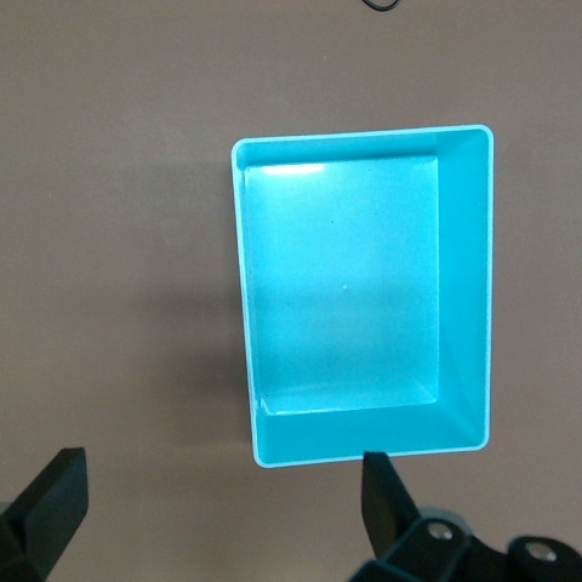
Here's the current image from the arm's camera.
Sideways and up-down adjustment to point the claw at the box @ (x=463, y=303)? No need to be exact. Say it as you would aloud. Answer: Right by twenty-three centimetres, then up by one centimetre.
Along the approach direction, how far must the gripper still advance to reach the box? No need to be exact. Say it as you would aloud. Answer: Thirty-four centimetres.
